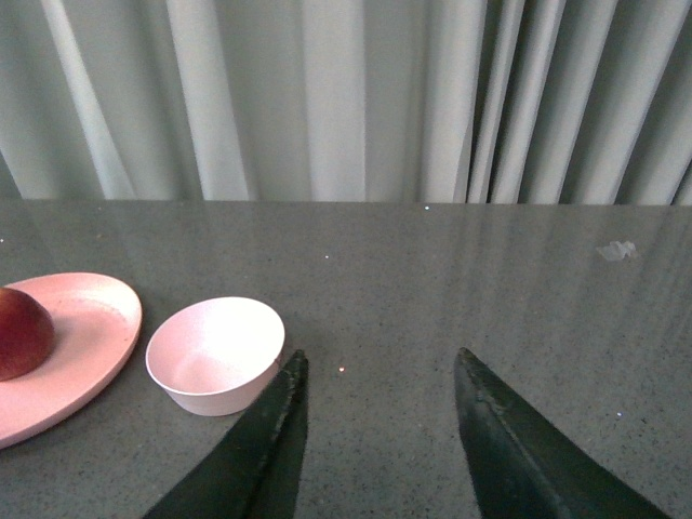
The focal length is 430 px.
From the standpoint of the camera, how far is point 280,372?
87 millimetres

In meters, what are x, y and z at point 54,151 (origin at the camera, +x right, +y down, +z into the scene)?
(-0.496, -0.192, 0.725)

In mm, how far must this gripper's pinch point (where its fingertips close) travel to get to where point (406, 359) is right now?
325

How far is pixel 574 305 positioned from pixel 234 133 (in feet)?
1.746

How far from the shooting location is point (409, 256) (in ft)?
1.887

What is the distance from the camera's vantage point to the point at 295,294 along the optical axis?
19.77 inches

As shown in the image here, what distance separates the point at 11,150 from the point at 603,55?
0.907 metres

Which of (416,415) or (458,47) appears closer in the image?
(416,415)

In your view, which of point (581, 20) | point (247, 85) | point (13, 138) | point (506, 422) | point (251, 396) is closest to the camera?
point (506, 422)

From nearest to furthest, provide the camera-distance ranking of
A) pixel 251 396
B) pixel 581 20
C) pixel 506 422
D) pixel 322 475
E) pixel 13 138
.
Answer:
pixel 506 422
pixel 322 475
pixel 251 396
pixel 581 20
pixel 13 138

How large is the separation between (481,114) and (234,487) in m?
0.643

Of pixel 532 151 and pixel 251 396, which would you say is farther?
pixel 532 151

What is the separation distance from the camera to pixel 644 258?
568 mm

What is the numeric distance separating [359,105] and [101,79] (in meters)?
0.372

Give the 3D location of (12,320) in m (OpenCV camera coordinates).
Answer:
(-0.294, 0.049, 0.376)

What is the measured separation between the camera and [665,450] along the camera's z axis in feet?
1.080

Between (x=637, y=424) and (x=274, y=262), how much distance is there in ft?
1.370

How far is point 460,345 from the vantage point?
430 mm

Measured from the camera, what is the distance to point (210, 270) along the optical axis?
21.49 inches

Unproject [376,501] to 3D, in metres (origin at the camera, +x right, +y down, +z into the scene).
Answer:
(0.021, 0.165, 0.299)

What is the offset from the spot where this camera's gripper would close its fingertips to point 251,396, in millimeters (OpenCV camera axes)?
(-86, 86, 255)

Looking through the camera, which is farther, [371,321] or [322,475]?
[371,321]

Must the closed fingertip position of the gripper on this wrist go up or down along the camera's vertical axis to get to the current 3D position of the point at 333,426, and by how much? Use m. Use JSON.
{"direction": "down", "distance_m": 0.109}

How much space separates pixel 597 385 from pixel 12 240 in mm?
753

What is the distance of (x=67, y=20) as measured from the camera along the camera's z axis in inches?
22.08

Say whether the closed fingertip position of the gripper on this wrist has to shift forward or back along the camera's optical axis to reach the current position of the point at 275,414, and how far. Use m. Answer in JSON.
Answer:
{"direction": "back", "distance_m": 0.025}

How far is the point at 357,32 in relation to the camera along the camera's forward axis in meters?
0.555
